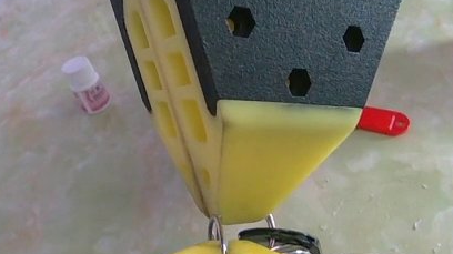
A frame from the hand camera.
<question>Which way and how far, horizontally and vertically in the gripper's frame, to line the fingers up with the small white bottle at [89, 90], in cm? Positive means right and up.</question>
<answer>(-12.8, -11.6)</answer>
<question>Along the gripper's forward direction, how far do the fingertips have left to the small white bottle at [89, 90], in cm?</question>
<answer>28.5</answer>
